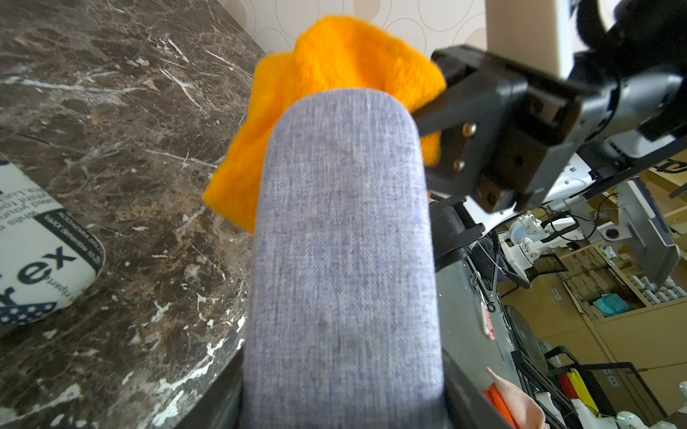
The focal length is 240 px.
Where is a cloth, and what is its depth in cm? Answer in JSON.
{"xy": [342, 364], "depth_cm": 6.6}
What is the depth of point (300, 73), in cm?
11.3
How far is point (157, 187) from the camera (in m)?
0.225
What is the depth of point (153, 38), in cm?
31.9
